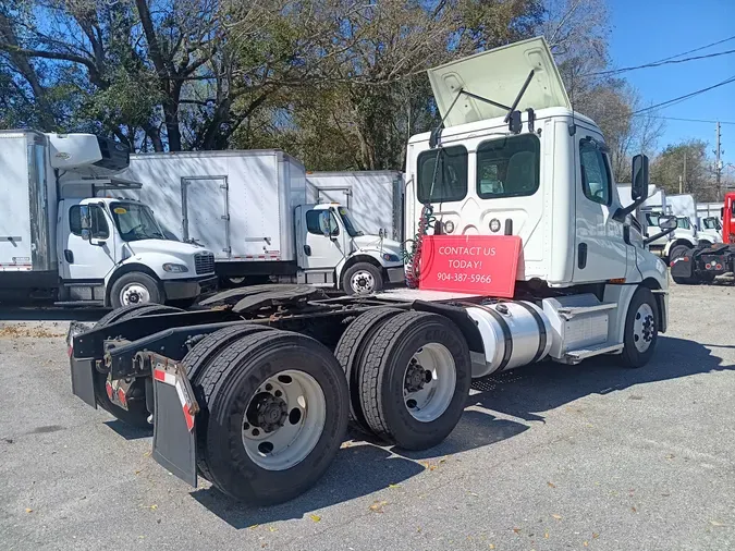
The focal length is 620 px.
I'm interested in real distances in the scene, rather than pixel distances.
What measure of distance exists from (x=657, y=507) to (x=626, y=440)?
1273mm

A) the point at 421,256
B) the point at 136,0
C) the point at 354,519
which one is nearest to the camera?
the point at 354,519

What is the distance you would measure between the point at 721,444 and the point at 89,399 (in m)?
4.96

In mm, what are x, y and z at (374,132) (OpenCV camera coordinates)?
(258, -5659, 24625)

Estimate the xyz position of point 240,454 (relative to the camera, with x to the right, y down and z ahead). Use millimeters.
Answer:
(-750, 1054, 3666)

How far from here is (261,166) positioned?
1429 centimetres

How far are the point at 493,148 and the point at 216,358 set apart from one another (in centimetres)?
418

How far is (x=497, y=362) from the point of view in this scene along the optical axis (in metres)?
5.70

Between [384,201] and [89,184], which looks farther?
[384,201]

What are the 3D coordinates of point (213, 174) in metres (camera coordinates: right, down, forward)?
(-3.55, -2.33, 14.41)

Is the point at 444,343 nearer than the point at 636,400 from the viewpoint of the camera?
Yes

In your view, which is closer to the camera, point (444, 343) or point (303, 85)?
point (444, 343)

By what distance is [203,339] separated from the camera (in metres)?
4.18

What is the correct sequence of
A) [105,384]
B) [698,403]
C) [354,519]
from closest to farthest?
[354,519] < [105,384] < [698,403]

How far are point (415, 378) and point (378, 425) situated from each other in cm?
61

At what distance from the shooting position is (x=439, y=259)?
716 cm

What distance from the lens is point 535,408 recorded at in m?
6.05

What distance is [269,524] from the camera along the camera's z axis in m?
3.66

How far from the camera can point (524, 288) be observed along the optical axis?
23.1ft

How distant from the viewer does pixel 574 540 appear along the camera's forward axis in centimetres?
348

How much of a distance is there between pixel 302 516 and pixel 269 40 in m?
16.1

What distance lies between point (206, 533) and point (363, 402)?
1.50 meters

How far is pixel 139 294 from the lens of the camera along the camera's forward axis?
461 inches
